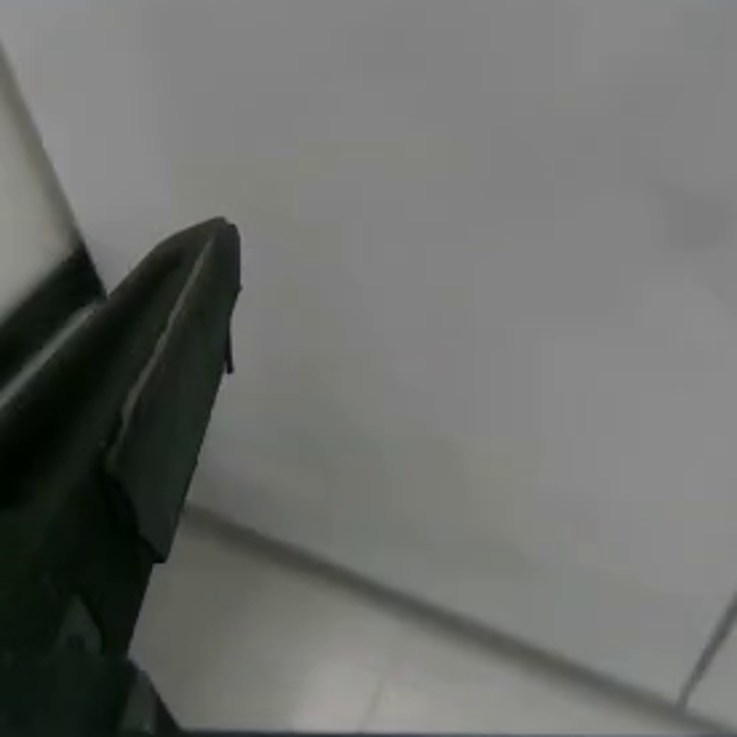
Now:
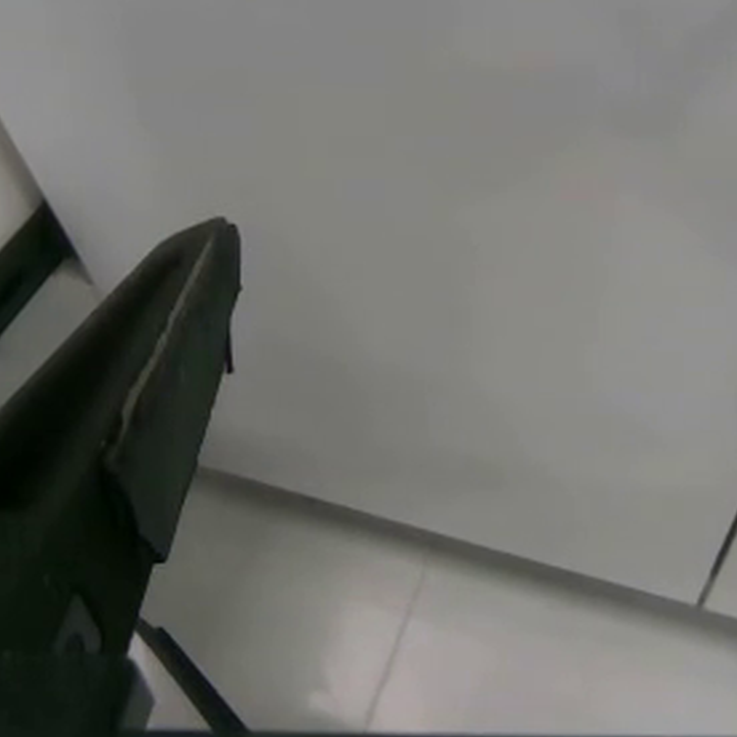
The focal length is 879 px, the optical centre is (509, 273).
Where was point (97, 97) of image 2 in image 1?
[146, 156]
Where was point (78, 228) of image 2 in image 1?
[110, 271]
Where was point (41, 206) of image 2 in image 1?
[76, 251]
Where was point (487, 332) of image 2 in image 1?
[497, 415]
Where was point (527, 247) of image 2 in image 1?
[546, 341]
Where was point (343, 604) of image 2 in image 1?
[324, 660]
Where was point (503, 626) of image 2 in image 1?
[482, 698]
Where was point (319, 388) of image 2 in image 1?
[325, 447]
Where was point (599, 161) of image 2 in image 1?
[625, 272]
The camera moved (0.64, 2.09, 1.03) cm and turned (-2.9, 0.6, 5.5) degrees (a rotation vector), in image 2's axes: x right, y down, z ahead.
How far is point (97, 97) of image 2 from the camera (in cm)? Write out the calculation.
Match in image 1: (146, 156)
Lens distortion: small
With the camera's turn undone = (146, 156) rotated by (2.9, -0.6, -5.5) degrees = (121, 146)
Parallax in y = 146 − 97 = 49 px
Pixels from centre = 146 − 273 = -127 px
Depth = (focal length × move down − pixels from centre × move ahead) / parallax = (879 × 2.09 − (-127) × 1.03) / 49 = (1837.11 − (-130.81)) / 49 = 1967.92 / 49 = 40.2 cm
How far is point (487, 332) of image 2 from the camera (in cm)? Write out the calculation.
Match in image 1: (497, 415)
Lens distortion: small
With the camera's turn undone = (497, 415) rotated by (2.9, -0.6, -5.5) degrees = (499, 371)
Parallax in y = 371 − 332 = 39 px
Pixels from centre = 371 − 273 = 98 px
Depth = (focal length × move down − pixels from centre × move ahead) / parallax = (879 × 2.09 − 98 × 1.03) / 39 = (1837.11 − 100.94) / 39 = 1736.17 / 39 = 44.5 cm
